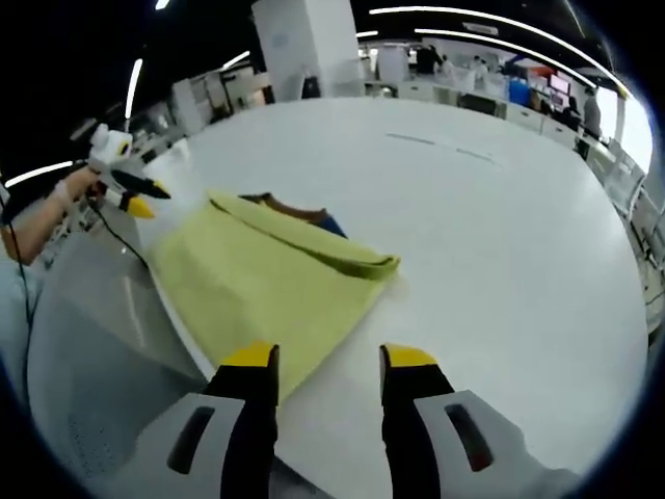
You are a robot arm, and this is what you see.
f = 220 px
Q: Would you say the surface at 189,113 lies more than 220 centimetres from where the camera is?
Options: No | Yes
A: Yes
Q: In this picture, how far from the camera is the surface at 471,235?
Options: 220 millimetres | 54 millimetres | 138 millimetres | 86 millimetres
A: 220 millimetres
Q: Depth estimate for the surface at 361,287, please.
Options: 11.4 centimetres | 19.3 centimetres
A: 19.3 centimetres
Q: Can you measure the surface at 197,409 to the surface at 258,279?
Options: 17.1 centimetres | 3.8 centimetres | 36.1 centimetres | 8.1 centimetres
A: 17.1 centimetres
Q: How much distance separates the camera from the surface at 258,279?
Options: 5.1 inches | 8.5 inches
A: 8.5 inches
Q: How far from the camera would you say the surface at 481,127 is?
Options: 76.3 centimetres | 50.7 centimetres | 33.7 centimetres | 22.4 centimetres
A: 50.7 centimetres
